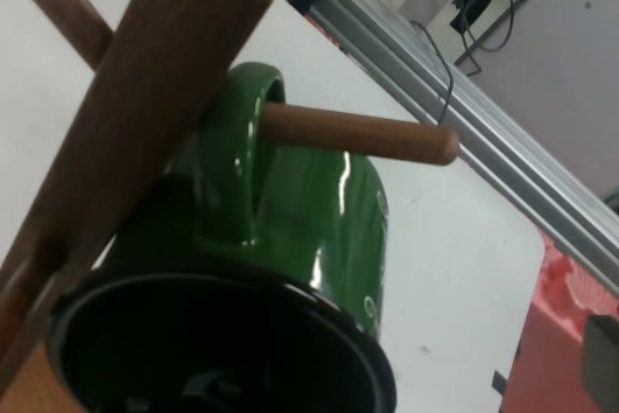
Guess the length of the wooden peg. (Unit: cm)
4.5 cm
